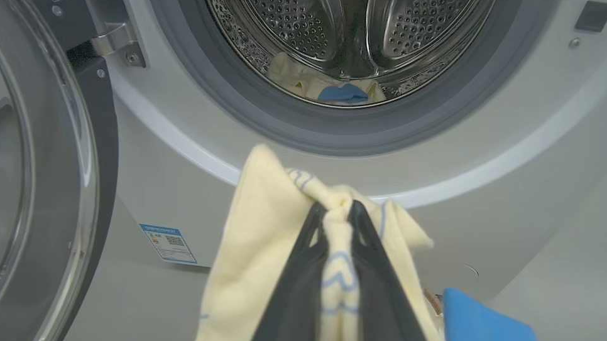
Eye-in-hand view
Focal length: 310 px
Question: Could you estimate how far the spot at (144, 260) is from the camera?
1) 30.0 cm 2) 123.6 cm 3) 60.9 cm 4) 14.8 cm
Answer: 3

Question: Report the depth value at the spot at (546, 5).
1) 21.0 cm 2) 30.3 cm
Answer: 1

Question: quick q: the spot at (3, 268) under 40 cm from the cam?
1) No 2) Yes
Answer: 2

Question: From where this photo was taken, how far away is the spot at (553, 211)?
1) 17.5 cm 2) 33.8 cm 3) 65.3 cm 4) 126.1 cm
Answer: 2

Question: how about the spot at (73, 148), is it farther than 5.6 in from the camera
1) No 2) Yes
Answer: 2

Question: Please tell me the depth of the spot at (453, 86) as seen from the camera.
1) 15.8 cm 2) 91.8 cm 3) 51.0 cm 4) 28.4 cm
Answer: 4

